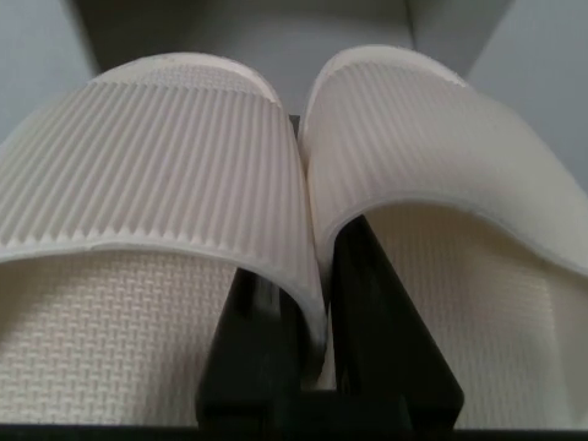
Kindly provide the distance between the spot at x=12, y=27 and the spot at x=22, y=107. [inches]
Somewhere around 3 inches.
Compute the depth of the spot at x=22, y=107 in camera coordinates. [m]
It's roughly 0.30 metres from the lens.
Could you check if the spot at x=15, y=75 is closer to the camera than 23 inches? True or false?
True.
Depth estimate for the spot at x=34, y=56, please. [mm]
That's 257 millimetres.
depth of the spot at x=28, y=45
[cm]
The depth is 25 centimetres.
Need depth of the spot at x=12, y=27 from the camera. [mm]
I'd say 239 millimetres.
